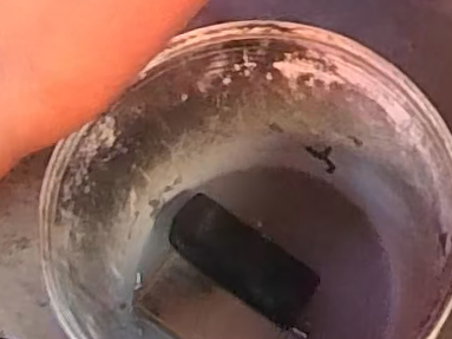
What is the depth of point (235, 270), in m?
0.634
